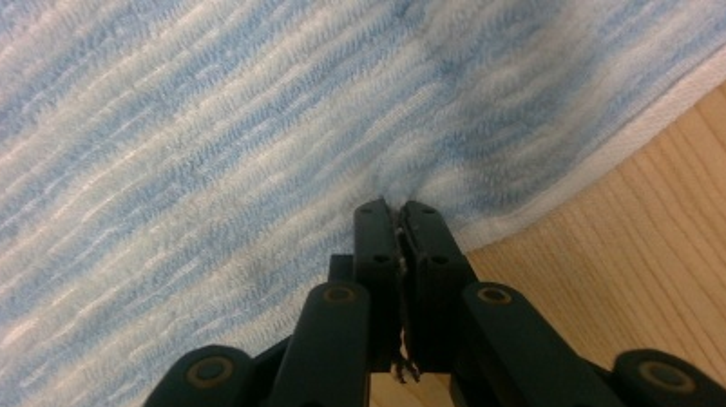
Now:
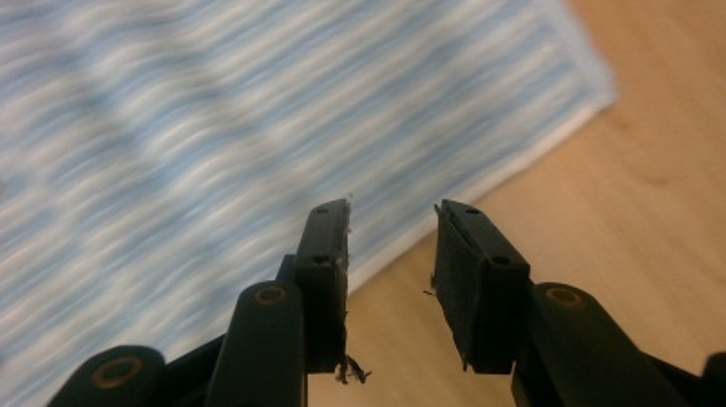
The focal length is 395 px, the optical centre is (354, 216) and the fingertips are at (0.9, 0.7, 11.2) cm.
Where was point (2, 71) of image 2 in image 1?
out of view
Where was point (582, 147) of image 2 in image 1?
[679, 139]
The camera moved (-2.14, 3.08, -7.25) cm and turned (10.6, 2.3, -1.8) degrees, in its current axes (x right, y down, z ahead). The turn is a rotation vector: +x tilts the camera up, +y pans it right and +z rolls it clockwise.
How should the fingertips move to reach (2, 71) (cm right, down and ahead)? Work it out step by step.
Match in image 1: out of view, so can't triangulate
Depth by eye ~ 16.9 cm
Right of the camera ~ -15.2 cm
Down from the camera ~ -6.3 cm
Offset = (right, down, depth) - fingertips = (-15.2, -6.3, 16.9) - (0.9, 0.7, 11.2) = (-16.1, -7.0, 5.7) cm
Between the fingers? no
